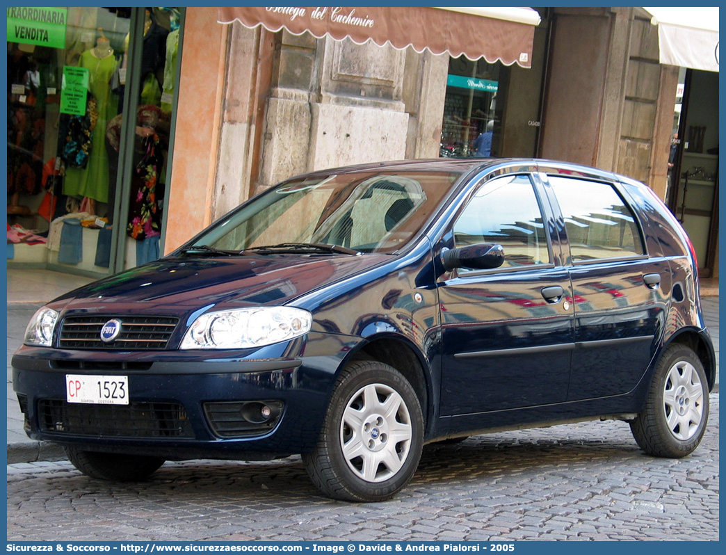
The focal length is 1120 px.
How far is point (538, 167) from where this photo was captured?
627cm

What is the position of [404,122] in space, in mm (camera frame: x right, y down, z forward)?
(470, -1764, 12727)

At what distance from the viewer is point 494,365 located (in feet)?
18.4

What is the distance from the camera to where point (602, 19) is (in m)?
15.5

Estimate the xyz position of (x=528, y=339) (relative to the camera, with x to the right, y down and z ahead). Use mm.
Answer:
(853, 316, 5766)

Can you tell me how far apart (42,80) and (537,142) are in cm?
722

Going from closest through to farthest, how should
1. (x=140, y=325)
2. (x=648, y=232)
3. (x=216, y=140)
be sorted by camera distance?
(x=140, y=325)
(x=648, y=232)
(x=216, y=140)

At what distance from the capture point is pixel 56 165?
1294 centimetres

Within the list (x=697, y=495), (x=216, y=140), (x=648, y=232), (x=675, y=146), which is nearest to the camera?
(x=697, y=495)

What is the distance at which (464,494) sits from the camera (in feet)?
17.9

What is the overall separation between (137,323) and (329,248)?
112 cm

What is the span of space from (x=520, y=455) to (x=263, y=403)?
2568mm

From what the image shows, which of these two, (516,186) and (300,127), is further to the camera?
(300,127)

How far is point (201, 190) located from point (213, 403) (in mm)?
6977

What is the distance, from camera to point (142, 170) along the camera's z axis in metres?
12.4

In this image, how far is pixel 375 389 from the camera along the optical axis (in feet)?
16.6

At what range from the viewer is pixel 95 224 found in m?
12.8

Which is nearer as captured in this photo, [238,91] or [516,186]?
[516,186]

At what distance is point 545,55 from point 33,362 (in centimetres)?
1223

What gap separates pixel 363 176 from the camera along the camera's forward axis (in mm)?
6145

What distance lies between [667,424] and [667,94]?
10407mm

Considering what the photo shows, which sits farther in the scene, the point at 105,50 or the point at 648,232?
the point at 105,50

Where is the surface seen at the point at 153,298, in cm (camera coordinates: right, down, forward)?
(-93, 9, 496)
